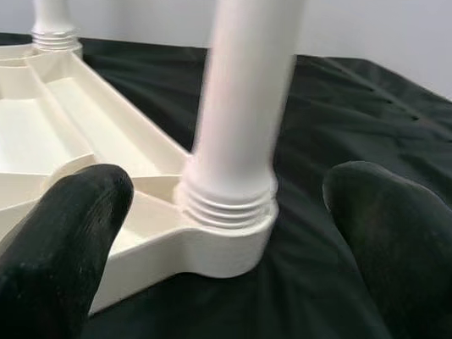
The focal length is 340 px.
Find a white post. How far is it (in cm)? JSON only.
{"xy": [225, 190], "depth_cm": 15.9}
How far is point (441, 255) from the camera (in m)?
0.061
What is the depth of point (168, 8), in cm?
54.6
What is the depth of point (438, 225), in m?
0.065
